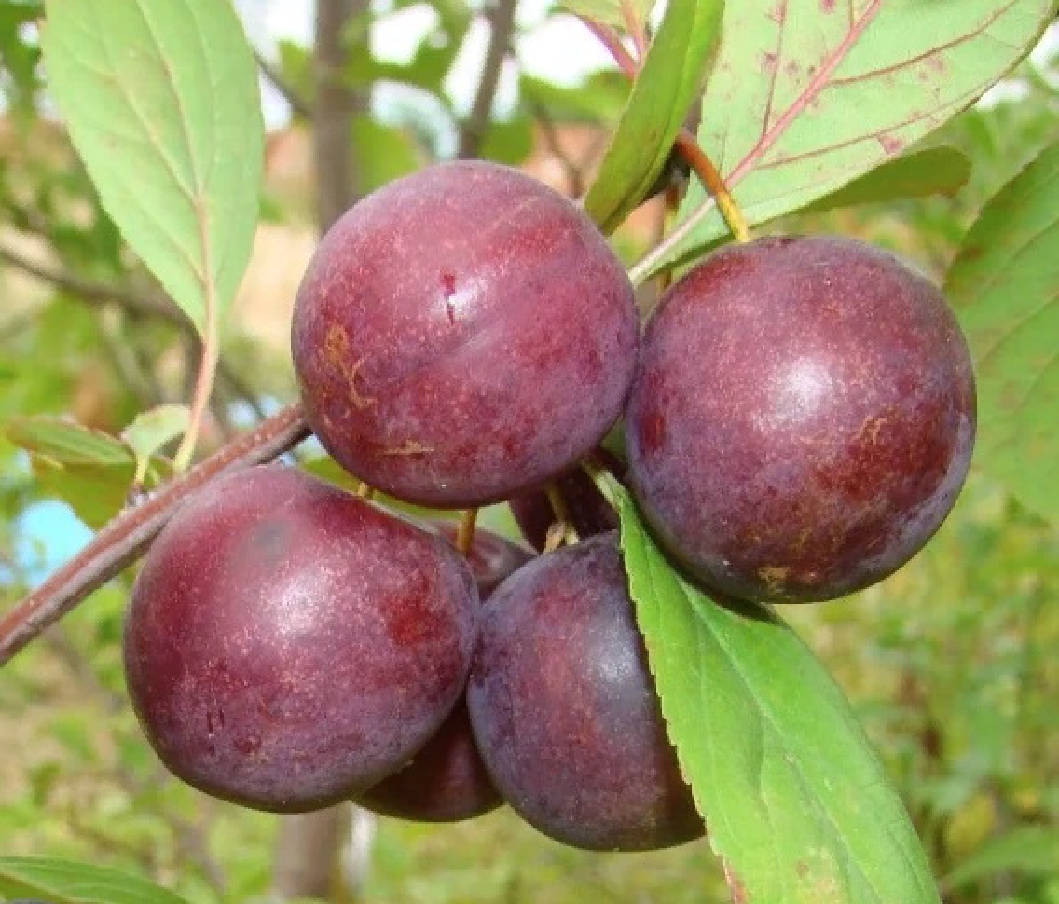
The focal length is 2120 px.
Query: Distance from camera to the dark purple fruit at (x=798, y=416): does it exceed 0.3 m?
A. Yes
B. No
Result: B. No
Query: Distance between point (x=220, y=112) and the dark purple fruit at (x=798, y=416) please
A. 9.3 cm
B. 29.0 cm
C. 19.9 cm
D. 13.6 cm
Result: A. 9.3 cm
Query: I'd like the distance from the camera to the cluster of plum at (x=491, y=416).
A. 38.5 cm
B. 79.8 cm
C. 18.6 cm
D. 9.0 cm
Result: C. 18.6 cm
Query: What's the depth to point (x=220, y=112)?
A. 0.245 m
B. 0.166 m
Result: A. 0.245 m
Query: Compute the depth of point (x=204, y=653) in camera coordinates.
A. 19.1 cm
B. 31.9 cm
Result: A. 19.1 cm
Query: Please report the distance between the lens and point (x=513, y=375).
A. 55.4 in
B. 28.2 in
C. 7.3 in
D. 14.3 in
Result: C. 7.3 in
